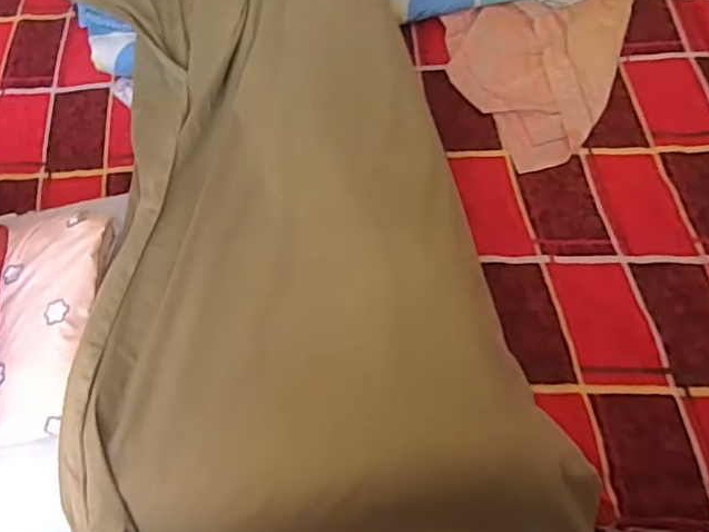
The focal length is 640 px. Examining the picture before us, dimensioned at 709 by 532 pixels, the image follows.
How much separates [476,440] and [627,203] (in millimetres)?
515

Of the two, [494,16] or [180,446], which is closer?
[180,446]

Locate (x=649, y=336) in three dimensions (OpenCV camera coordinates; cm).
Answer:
(41.0, 9.2, 101.6)

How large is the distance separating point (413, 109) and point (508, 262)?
0.280m

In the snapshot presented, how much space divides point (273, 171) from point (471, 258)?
1.006 feet

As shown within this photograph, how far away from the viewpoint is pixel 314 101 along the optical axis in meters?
0.992

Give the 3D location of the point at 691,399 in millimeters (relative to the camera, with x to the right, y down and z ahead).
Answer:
(441, 169, 975)

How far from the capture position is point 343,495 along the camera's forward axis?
828 millimetres

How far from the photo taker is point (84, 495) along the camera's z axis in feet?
2.409

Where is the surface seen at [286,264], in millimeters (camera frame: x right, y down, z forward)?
(-96, -5, 864)

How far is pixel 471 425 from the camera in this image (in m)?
0.813

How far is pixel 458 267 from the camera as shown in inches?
34.74

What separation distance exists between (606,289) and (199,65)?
0.751 metres

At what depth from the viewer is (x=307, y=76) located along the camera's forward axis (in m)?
1.016

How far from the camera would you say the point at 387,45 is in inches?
40.88

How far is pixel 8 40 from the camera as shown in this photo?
1159 mm

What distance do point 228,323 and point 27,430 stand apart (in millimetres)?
277

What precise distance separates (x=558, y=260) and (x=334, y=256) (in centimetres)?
39.5

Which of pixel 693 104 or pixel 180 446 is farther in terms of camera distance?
pixel 693 104

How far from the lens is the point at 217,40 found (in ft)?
3.559
